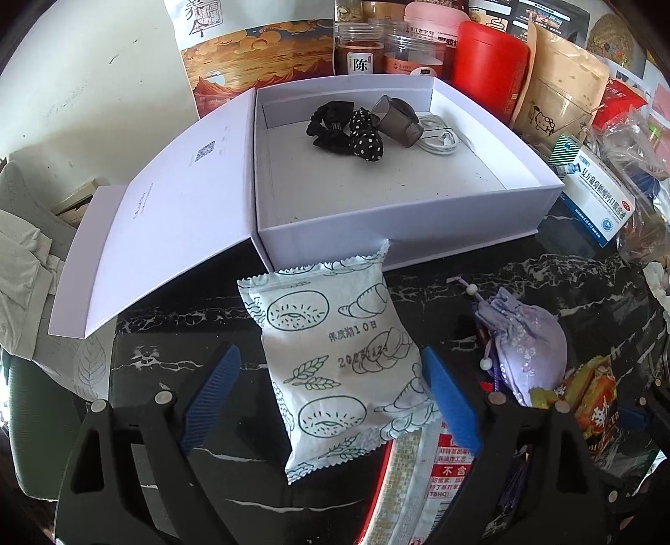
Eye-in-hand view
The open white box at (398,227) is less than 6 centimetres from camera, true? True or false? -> False
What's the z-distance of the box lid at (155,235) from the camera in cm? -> About 14.8 centimetres
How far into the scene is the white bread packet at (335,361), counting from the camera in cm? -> About 9.9 centimetres
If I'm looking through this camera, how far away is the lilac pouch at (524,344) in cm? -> About 10.4 centimetres
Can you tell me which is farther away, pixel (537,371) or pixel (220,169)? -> Pixel (220,169)
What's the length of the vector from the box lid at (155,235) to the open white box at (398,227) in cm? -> About 15.9 centimetres
